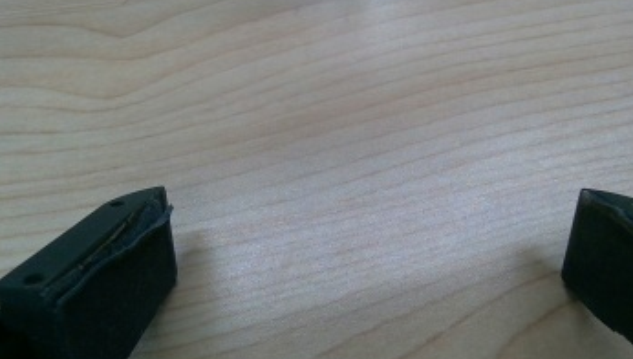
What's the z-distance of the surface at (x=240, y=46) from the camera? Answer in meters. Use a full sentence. Looking through the camera, the surface at (x=240, y=46) is about 0.138 meters away.
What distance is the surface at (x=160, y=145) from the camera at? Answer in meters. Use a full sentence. From the lens, the surface at (x=160, y=145) is about 0.120 meters away.
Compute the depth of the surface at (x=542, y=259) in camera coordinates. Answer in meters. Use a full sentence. The z-distance from the camera to the surface at (x=542, y=259) is 0.101 meters.
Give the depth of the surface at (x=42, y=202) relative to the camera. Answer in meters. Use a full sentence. Along the camera's viewing axis, the surface at (x=42, y=202) is 0.112 meters out.
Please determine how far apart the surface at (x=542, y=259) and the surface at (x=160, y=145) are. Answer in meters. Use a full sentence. distance from the surface at (x=542, y=259) to the surface at (x=160, y=145) is roughly 0.111 meters
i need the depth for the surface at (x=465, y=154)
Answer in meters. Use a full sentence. The surface at (x=465, y=154) sits 0.115 meters from the camera.
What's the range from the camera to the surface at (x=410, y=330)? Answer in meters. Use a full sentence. The depth of the surface at (x=410, y=330) is 0.094 meters.
